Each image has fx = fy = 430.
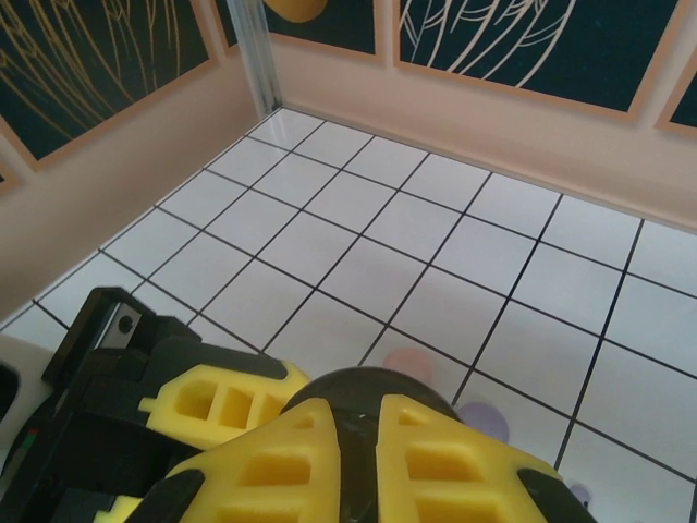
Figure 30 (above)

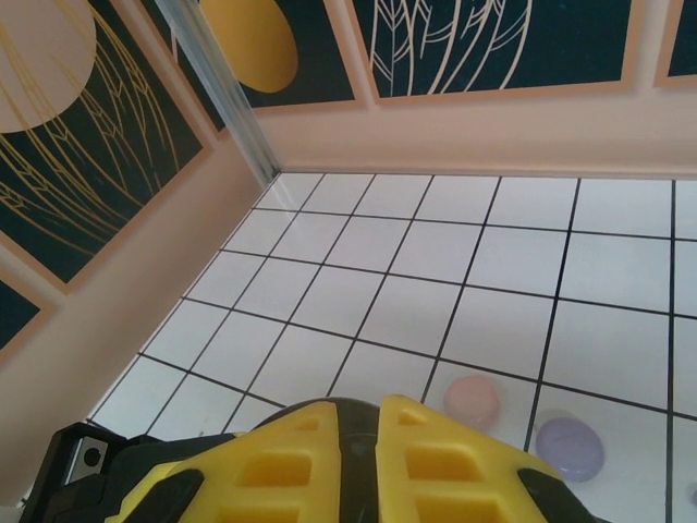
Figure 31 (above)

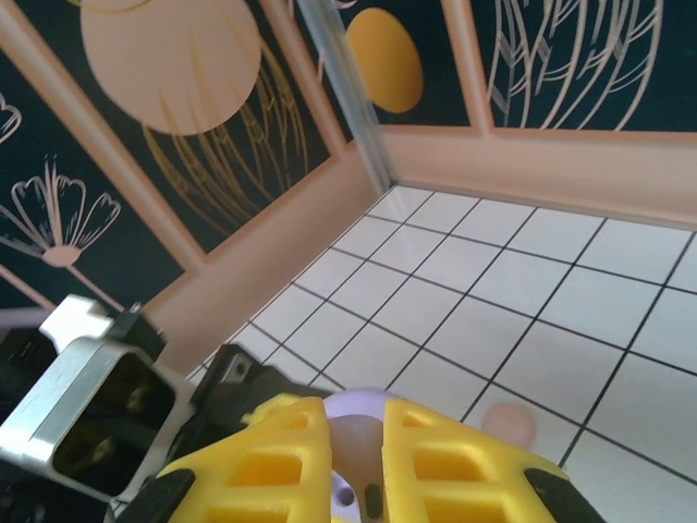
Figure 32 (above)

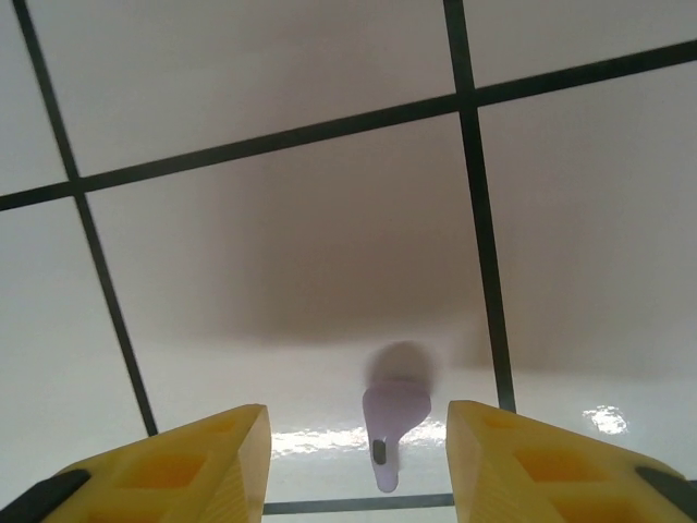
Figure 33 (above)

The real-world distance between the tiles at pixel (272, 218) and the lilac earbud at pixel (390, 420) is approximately 5.6 centimeters.
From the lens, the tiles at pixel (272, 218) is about 10.5 centimeters away.
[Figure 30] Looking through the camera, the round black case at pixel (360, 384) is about 10.3 centimeters away.
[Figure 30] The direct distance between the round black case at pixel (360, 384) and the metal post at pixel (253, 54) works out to 78.2 centimeters.
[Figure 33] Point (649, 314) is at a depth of 9.7 centimeters.
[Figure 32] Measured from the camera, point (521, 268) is 58.1 centimeters away.
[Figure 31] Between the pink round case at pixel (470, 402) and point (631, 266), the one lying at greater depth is point (631, 266).
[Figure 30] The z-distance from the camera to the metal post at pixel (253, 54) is 75.3 centimeters.
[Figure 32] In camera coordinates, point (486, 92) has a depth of 63.4 centimeters.
